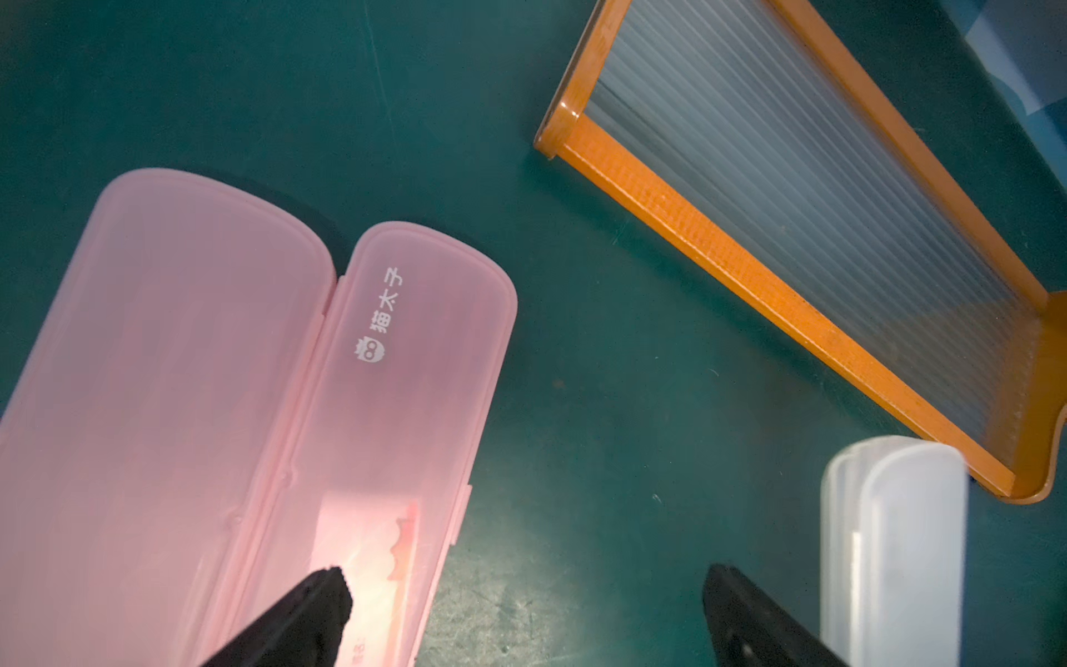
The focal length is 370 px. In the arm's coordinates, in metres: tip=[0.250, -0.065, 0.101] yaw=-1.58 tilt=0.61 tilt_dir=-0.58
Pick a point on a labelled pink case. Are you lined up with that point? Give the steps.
Labelled pink case: at (242, 422)
Spot straight below the gripper: (465, 489)
Error right in the picture ≈ -0.085 m
Error up in the picture ≈ 0.031 m
Picture right, in the arm's axes = (cos(yaw), sin(yaw)) = (cos(-1.58), sin(-1.58)) = (-0.009, -1.000)
Picture up, in the arm's axes = (-sin(yaw), cos(yaw)) = (1.000, -0.009)
Move = error right × picture right + error up × picture up = -0.085 × (-0.009, -1.000) + 0.031 × (1.000, -0.009) = (0.032, 0.085) m
Goal = tip + move = (0.250, -0.065) + (0.032, 0.085) = (0.282, 0.020) m
Distance to move = √(0.032² + 0.085²) = 0.091 m
Lined up (within 0.02 m)? 0.091 ≥ 0.02, so no
